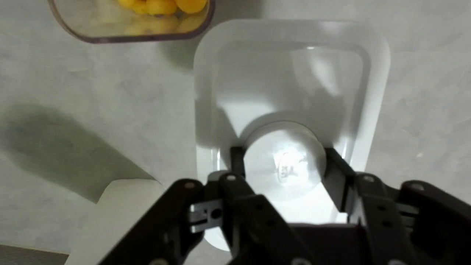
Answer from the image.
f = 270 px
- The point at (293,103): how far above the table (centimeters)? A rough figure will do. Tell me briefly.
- The point at (293,103) is 21 cm above the table.
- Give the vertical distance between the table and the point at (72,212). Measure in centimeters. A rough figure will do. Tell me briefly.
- Relative to the table, the height of the point at (72,212) is 0 cm.
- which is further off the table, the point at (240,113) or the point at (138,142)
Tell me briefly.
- The one that's higher is the point at (240,113).
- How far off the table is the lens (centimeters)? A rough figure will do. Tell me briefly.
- The lens's height over the table is 35 cm.
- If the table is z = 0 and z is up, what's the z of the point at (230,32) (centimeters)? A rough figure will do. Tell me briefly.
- Measured up from the table, the point at (230,32) is at 20 cm.
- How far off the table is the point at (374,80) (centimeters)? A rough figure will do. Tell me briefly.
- The point at (374,80) is 21 cm above the table.
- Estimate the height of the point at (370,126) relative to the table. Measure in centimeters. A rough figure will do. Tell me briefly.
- Relative to the table, the height of the point at (370,126) is 21 cm.
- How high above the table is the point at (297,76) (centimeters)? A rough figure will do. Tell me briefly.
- The point at (297,76) is 21 cm above the table.
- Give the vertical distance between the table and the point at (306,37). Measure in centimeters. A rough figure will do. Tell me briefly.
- Relative to the table, the height of the point at (306,37) is 21 cm.
